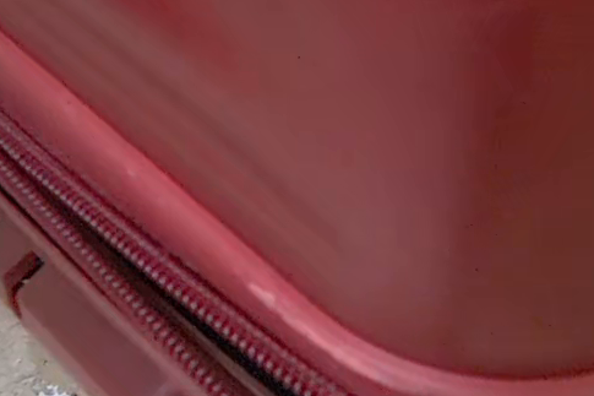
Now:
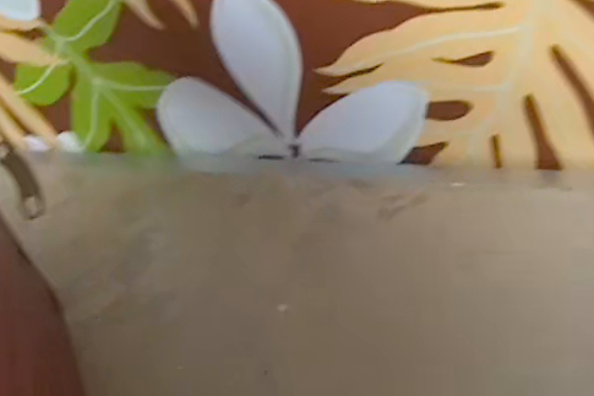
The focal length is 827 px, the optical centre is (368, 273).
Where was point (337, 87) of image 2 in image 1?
out of view
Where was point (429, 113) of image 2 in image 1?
out of view
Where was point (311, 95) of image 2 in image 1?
out of view
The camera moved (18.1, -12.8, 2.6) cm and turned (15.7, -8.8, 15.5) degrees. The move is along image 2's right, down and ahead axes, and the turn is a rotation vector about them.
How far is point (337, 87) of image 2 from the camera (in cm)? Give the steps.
In image 1: out of view, so can't triangulate
Depth: about 49.7 cm
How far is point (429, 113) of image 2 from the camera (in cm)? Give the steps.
In image 1: out of view, so can't triangulate
Depth: about 47.4 cm
